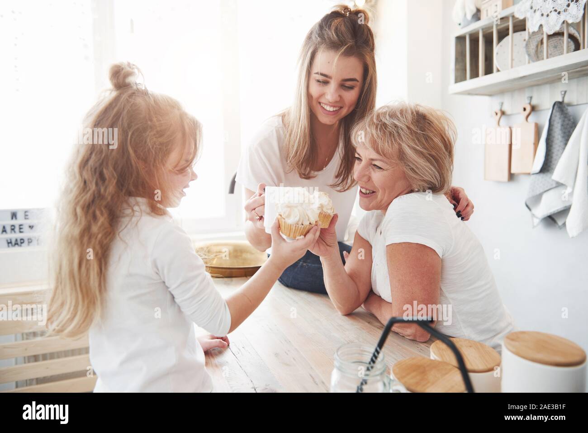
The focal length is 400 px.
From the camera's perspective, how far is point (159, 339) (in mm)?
822

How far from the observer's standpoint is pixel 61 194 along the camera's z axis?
900 mm

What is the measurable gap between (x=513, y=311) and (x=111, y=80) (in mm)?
2346

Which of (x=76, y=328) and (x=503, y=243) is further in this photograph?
(x=503, y=243)

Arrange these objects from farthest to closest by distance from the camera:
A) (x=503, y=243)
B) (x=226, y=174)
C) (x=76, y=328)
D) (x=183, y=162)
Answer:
1. (x=226, y=174)
2. (x=503, y=243)
3. (x=183, y=162)
4. (x=76, y=328)

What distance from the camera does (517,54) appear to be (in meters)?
2.01

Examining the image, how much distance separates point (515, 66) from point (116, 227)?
6.61ft

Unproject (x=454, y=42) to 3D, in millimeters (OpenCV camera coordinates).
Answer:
(886, -959, 2227)

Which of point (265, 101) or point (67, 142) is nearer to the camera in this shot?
point (67, 142)

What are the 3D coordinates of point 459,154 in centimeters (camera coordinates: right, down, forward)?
(108, -40, 263)

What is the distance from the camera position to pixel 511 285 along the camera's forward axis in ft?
7.57

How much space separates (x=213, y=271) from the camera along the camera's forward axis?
1910mm

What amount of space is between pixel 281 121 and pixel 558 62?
1.17m

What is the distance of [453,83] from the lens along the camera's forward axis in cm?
224

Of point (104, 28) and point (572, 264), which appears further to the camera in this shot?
point (104, 28)

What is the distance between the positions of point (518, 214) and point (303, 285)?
137 cm

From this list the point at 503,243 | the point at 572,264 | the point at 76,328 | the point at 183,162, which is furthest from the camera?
the point at 503,243

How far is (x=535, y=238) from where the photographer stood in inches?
84.0

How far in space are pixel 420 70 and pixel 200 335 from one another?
228 cm

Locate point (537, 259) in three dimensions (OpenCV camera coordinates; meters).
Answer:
(1.29, 0.23, 2.14)

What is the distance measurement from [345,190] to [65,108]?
1.82 metres

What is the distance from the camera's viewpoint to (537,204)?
6.63 feet

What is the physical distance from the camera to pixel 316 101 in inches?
66.5
